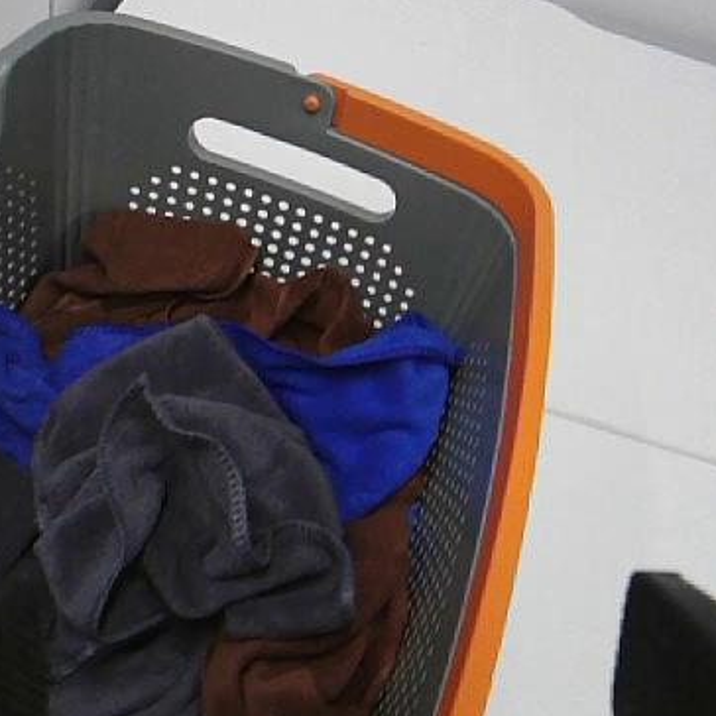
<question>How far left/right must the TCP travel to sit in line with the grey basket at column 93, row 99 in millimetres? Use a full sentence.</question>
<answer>The left/right gap between the gripper fingers and the grey basket at column 93, row 99 measures 114 mm to the left.</answer>
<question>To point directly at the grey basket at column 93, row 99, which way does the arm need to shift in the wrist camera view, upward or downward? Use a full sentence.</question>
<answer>To be aimed dead at the grey basket at column 93, row 99, I should move in my camera view up.</answer>
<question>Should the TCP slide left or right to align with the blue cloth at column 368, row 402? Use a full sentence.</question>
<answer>To line up with the blue cloth at column 368, row 402, the gripper must shift right.</answer>
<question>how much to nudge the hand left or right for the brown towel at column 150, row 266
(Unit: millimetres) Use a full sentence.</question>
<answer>For the fingers to line up with the brown towel at column 150, row 266, the hand should shift 91 mm to the left.</answer>
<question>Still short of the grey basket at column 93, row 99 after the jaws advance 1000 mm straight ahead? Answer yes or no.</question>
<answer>No.</answer>
